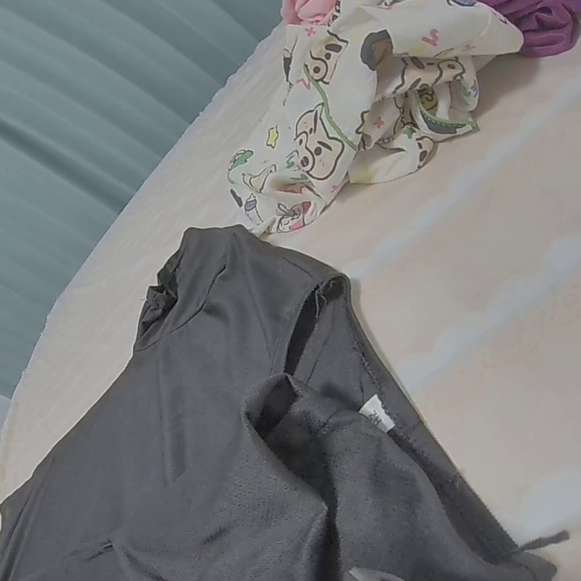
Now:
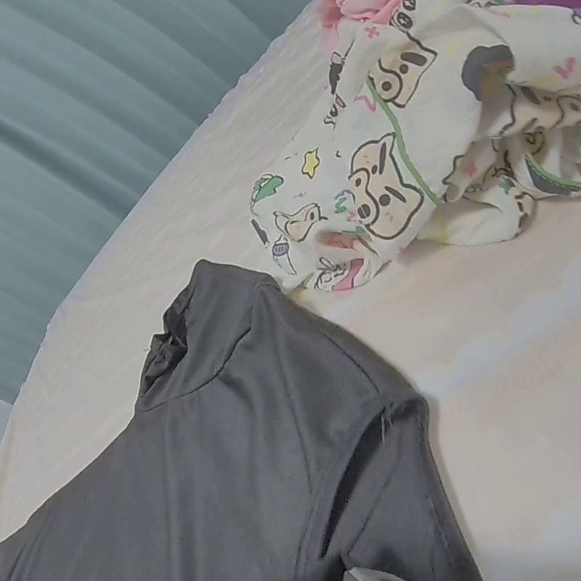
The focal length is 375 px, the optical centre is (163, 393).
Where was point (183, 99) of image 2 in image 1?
[173, 97]
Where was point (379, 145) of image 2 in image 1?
[313, 113]
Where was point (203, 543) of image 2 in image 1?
[190, 426]
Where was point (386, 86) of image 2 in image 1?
[316, 70]
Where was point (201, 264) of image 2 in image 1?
[189, 231]
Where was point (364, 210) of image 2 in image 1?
[304, 161]
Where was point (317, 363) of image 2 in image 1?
[274, 274]
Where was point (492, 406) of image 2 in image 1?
[396, 275]
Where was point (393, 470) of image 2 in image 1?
[330, 332]
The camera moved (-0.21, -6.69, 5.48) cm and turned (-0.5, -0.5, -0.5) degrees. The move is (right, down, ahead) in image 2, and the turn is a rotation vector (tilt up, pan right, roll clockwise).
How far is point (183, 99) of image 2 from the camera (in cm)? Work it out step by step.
In image 1: (173, 97)
Lens distortion: too large to triangulate
Depth ~ 114.5 cm
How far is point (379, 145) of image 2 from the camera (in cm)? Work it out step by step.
In image 1: (313, 113)
Lens distortion: too large to triangulate
Depth ~ 14.7 cm
